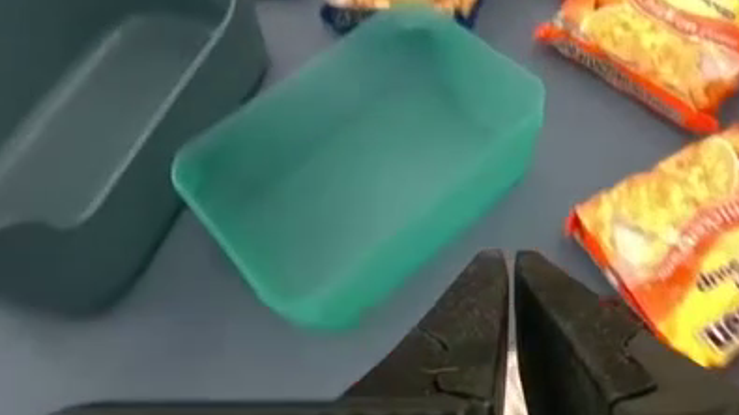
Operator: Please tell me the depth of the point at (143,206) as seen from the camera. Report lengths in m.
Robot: Approx. 0.370 meters
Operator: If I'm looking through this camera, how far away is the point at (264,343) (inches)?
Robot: Approx. 14.1 inches
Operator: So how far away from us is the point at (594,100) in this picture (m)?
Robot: Approx. 0.387 meters
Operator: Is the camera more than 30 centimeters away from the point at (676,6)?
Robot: Yes
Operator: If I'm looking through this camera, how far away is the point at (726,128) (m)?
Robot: Approx. 0.354 meters
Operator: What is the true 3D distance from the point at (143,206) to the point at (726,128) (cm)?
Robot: Approx. 35.8 centimeters
